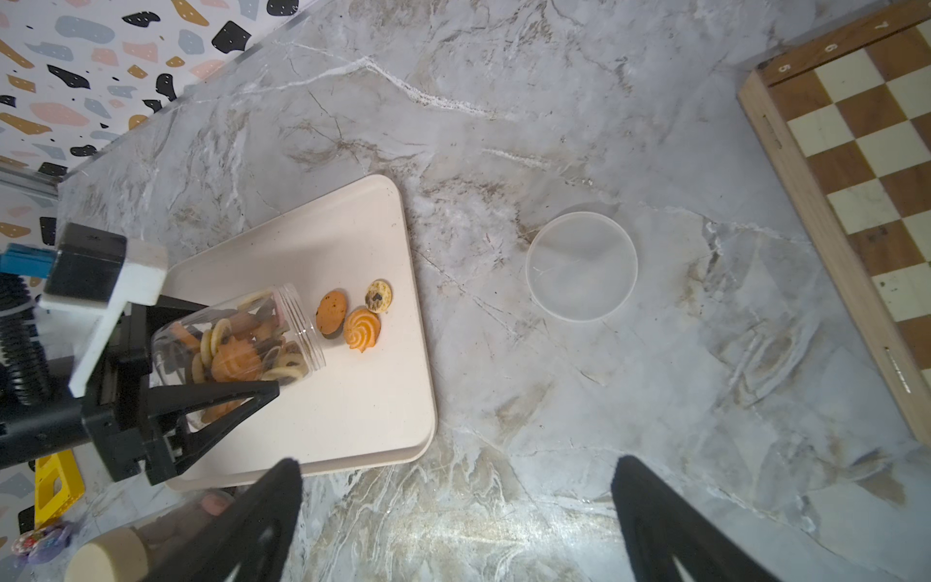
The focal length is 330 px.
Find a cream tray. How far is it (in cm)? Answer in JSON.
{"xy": [353, 413], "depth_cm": 32.6}
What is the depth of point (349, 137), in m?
0.380
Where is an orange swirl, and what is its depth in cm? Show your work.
Pixel: (362, 329)
Edges: (345, 324), (378, 335)
Size in the image = sqrt((378 - 345)^2 + (335 - 324)^2) = 35 px
True size: about 3.5 cm
Depth = focal length * true size / size in the image = 330 * 3.5 / 35 = 33.0 cm
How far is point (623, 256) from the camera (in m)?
0.260
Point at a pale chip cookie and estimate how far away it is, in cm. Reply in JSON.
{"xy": [377, 296], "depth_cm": 33.1}
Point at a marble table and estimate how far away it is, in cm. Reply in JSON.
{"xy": [504, 126], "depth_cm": 31.4}
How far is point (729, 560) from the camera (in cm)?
5.9
